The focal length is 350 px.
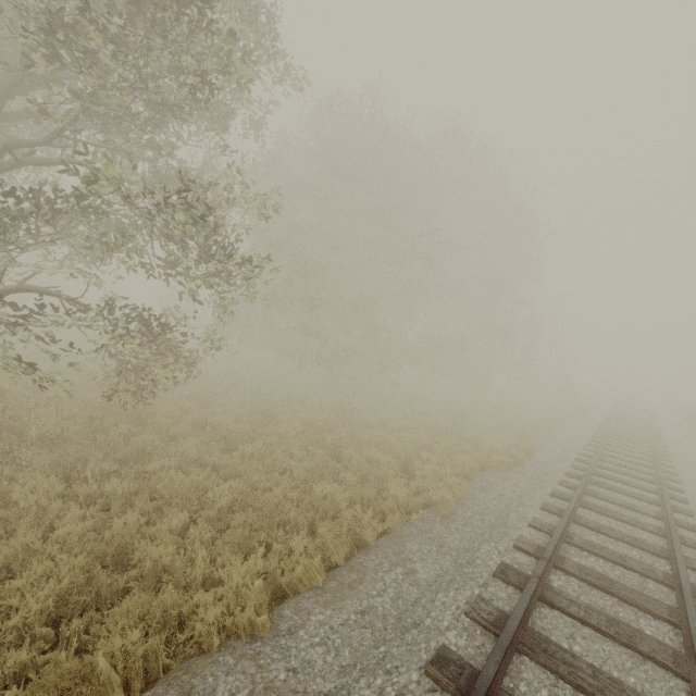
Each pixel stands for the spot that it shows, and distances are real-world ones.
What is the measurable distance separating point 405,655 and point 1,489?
6240mm

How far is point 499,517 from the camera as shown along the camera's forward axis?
6691 mm

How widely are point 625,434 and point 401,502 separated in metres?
15.2

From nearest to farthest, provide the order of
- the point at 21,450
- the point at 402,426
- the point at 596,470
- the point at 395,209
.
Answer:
the point at 21,450 → the point at 596,470 → the point at 402,426 → the point at 395,209

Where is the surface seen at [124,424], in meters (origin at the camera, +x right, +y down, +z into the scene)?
(-5.60, 1.92, 8.72)

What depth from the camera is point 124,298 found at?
764 cm

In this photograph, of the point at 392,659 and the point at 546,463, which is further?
the point at 546,463

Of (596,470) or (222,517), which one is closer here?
(222,517)

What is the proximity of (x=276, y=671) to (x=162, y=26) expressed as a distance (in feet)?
28.3

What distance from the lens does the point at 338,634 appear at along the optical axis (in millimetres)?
3658

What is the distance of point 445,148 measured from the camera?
21.6 meters

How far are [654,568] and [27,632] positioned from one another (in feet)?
27.1

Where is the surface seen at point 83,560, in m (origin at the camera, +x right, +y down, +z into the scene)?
(-3.10, 2.49, 4.07)

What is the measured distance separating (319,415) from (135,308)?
6618 mm

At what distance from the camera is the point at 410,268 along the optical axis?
1939 centimetres

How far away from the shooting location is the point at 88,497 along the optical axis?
242 inches

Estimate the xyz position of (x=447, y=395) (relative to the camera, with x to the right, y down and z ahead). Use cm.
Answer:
(650, 309, 2272)

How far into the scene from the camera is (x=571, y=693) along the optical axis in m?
3.23

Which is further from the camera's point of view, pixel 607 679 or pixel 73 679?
pixel 607 679

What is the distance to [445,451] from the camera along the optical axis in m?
11.2

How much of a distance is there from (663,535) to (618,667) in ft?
14.3

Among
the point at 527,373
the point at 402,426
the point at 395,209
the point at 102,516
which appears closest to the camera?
the point at 102,516
